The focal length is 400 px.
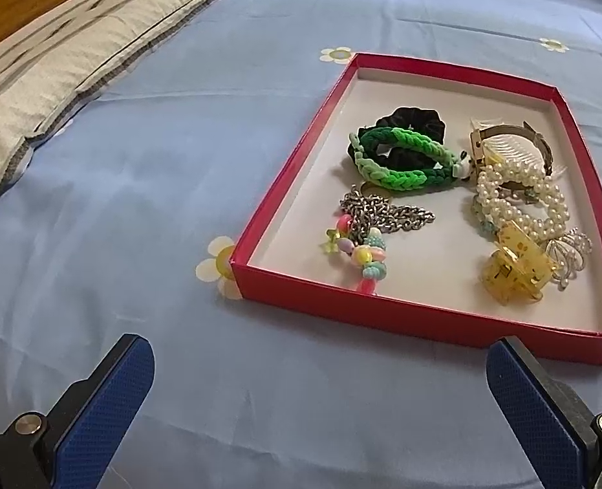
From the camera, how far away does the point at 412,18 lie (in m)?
0.483

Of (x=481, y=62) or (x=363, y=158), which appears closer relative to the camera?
(x=363, y=158)

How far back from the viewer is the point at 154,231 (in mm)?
251

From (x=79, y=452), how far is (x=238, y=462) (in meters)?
0.104

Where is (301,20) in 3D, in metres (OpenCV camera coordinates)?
(-0.002, -0.315, 0.501)

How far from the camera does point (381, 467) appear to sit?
5.83 inches

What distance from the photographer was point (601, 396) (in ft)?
0.485

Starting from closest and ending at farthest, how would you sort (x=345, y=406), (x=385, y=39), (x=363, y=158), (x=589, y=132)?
(x=345, y=406) → (x=363, y=158) → (x=589, y=132) → (x=385, y=39)

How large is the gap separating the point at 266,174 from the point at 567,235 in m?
0.208

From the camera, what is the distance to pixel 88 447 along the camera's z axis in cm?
7.2

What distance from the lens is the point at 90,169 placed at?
1.020ft

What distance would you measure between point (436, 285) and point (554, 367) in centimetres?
8.0

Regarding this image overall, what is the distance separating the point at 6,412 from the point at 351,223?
0.239 meters

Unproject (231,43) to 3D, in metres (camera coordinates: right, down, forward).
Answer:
(-0.092, -0.258, 0.465)

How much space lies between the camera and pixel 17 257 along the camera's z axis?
0.804ft

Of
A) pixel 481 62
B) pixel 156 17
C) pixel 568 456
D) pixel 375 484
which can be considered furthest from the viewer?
pixel 156 17

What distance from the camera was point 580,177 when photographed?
0.242 m

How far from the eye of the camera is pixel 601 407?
144 mm

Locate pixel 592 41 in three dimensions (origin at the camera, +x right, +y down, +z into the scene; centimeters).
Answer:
(45.4, -31.3, 44.0)

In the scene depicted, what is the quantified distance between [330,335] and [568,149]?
25.4 cm

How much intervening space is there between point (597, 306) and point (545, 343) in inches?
2.44

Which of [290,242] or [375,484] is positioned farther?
[290,242]

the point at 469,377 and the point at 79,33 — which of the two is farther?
the point at 79,33
